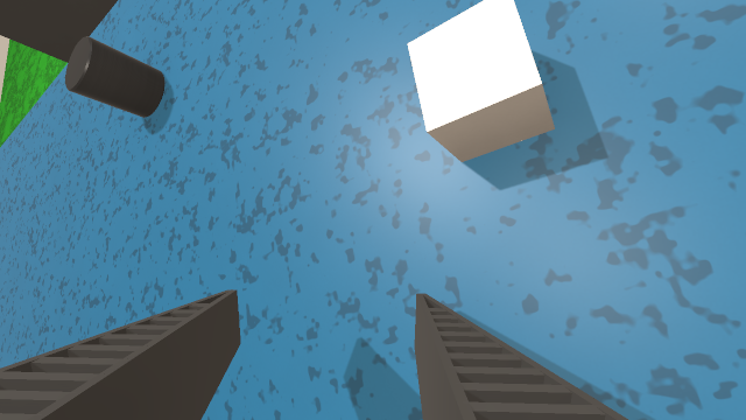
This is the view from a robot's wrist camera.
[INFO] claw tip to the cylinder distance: 21.8 cm
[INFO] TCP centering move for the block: Right: 4.1 cm, up: 6.8 cm
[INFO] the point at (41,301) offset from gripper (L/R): Left: 27.1 cm
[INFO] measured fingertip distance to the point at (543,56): 10.6 cm
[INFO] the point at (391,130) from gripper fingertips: 7.4 cm
